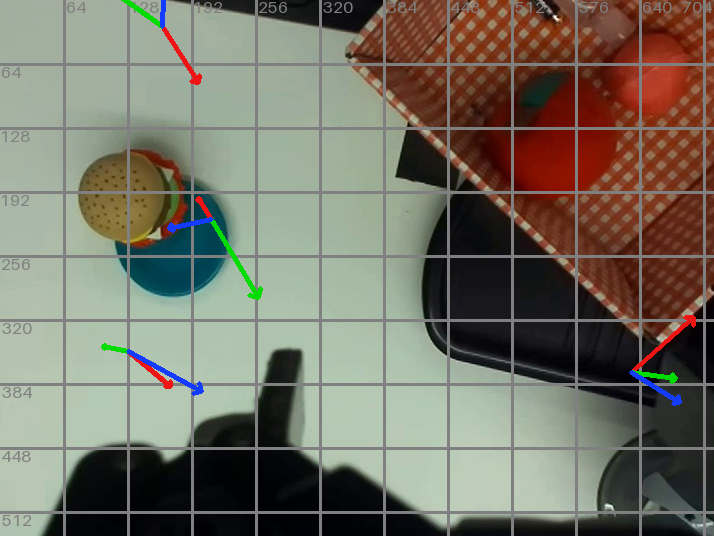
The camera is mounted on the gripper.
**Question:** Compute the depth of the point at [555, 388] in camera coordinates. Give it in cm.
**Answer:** Roughly 54.7 cm.

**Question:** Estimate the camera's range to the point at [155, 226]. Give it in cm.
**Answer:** Roughly 52.2 cm.

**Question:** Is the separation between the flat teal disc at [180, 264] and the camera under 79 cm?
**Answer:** Yes.

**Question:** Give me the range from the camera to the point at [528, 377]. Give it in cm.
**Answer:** I'd say 55.1 cm.

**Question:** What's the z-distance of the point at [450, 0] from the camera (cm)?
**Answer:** It's roughly 46.3 cm from the lens.

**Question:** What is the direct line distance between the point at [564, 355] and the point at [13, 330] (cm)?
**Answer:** ~48.8 cm

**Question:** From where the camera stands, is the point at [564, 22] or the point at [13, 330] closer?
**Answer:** the point at [564, 22]

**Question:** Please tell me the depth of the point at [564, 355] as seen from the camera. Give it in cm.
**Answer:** Close to 54.3 cm.

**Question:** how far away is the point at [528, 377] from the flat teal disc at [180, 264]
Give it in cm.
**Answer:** approx 31.2 cm

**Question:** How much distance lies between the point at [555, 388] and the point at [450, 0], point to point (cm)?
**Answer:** roughly 31.4 cm

